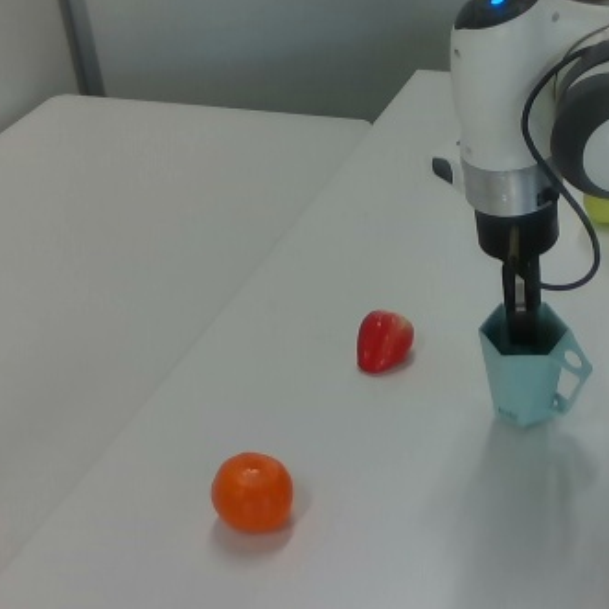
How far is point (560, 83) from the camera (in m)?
0.88
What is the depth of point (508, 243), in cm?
99.8
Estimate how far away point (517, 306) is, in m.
1.02
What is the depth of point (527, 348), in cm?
110.3
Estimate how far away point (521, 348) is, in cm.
110.3
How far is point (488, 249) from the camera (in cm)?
101.6
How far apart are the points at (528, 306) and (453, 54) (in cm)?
24.1
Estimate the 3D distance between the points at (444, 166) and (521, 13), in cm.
18.3
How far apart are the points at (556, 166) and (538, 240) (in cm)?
7.1
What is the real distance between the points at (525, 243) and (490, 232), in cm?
3.2
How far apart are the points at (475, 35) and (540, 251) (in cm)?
21.5
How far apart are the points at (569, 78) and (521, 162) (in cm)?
9.0
